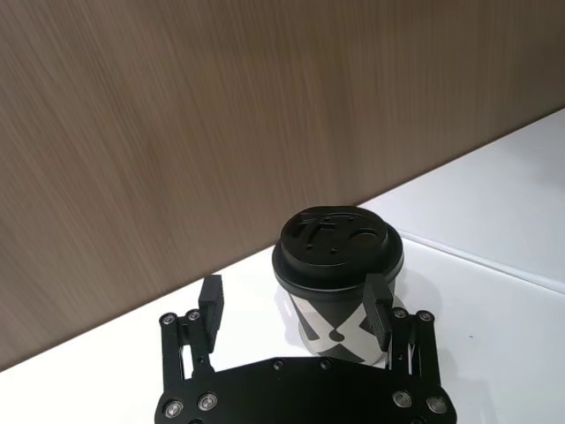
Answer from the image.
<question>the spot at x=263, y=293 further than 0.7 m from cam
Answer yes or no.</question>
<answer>no</answer>
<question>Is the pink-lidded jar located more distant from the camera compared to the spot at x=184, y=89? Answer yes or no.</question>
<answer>pink-lidded jar not visible</answer>
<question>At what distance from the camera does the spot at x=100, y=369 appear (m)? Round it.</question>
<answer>about 0.31 m</answer>
